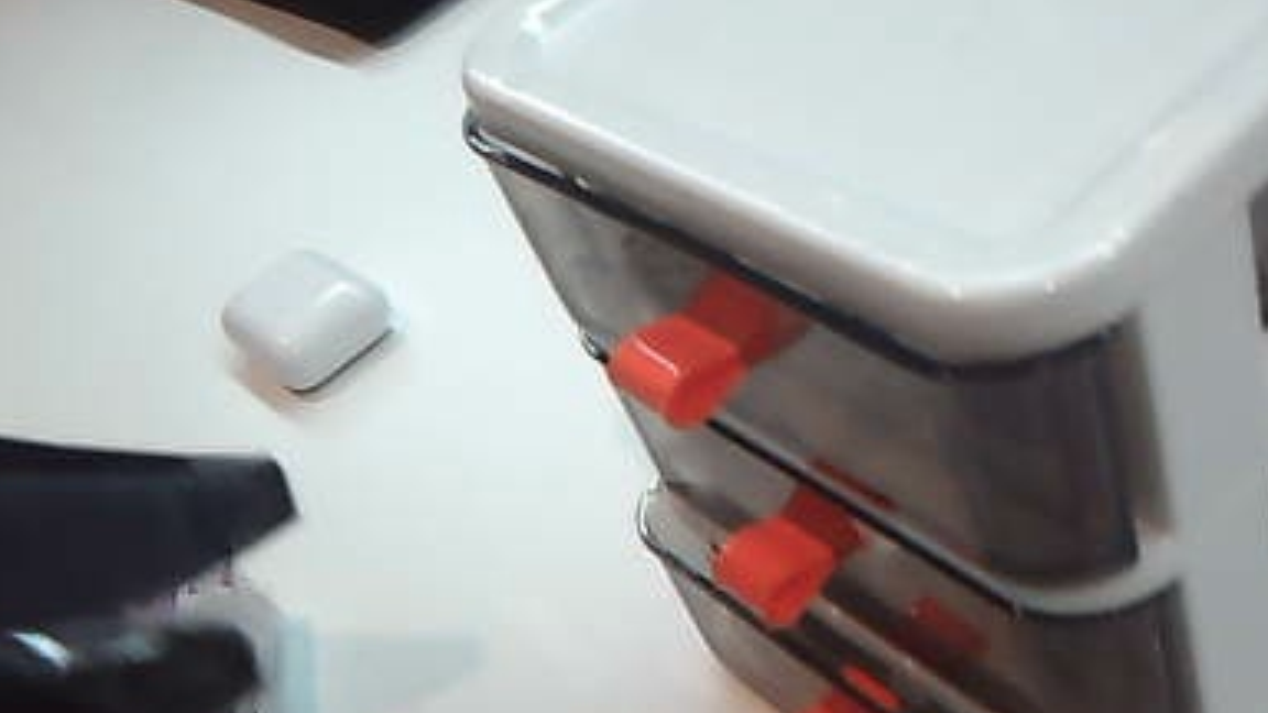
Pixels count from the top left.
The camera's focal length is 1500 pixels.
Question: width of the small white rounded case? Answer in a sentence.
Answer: To grasp the small white rounded case, the gripper must open about 0.04 m.

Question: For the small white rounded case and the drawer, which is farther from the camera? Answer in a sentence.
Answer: Ranking the small white rounded case and the drawer by depth, the farther comes out as the small white rounded case.

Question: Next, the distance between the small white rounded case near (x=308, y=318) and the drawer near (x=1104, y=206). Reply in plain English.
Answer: Straight-line distance, the small white rounded case to the drawer: 0.34 m.

